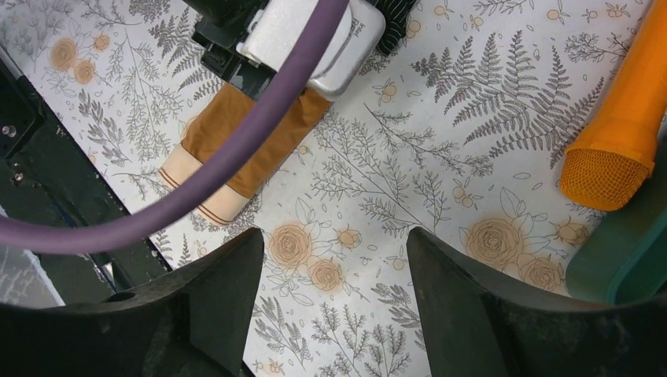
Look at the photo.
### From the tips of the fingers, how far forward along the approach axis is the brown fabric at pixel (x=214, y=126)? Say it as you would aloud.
one hundred fifty-seven millimetres

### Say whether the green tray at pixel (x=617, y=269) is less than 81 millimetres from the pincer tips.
no

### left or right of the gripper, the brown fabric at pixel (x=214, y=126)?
left

